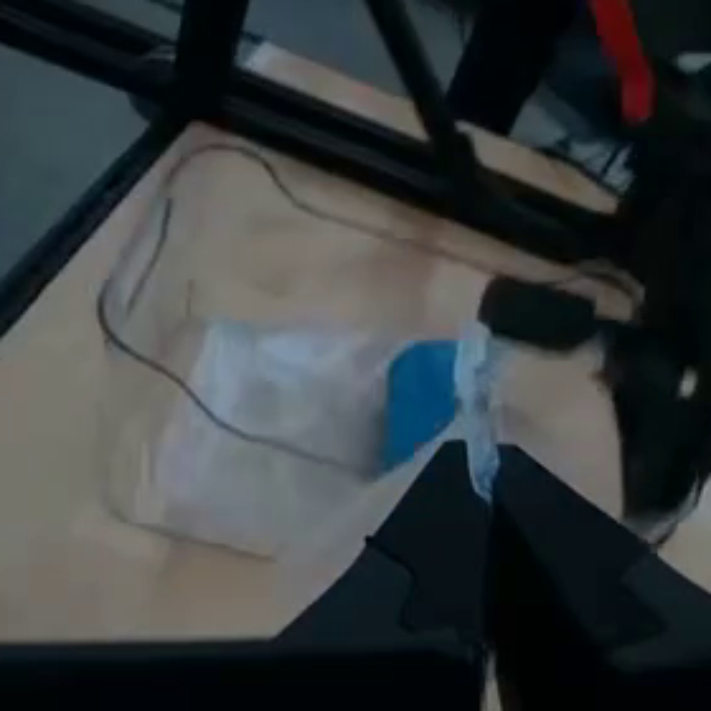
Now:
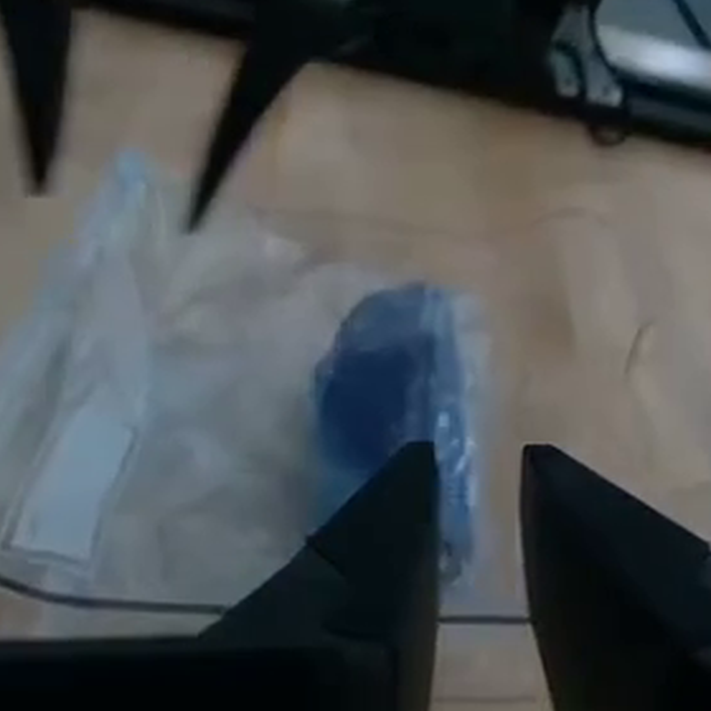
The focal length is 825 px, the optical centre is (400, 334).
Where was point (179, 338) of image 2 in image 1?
[326, 459]
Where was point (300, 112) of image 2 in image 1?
[445, 271]
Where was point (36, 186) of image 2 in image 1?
moved
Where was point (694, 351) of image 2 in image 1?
out of view
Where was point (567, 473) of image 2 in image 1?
on the gripper
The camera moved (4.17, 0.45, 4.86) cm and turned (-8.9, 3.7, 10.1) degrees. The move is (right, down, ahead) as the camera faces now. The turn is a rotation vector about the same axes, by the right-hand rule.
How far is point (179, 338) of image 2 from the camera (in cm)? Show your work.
Match in image 1: (326, 459)
Lens distortion: small
Without the rotation = (326, 459) rotated by (8.9, -3.7, -10.1) degrees = (285, 347)
Disparity in x = 285 − 179 = 106 px
Pixels from centre = 285 − 400 = -115 px
Depth = (focal length × move right − pixels from centre × move ahead) / disparity = (825 × 4.17 − (-115) × 4.86) / 106 = (3440.25 − (-558.9)) / 106 = 3999.15 / 106 = 37.7 cm
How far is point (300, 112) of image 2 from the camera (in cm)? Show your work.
Match in image 1: (445, 271)
Lens distortion: small
Without the rotation = (445, 271) rotated by (8.9, -3.7, -10.1) degrees = (369, 138)
Disparity in x = 369 − 300 = 69 px
Pixels from centre = 369 − 400 = -31 px
Depth = (focal length × move right − pixels from centre × move ahead) / disparity = (825 × 4.17 − (-31) × 4.86) / 69 = (3440.25 − (-150.66)) / 69 = 3590.91 / 69 = 52.0 cm
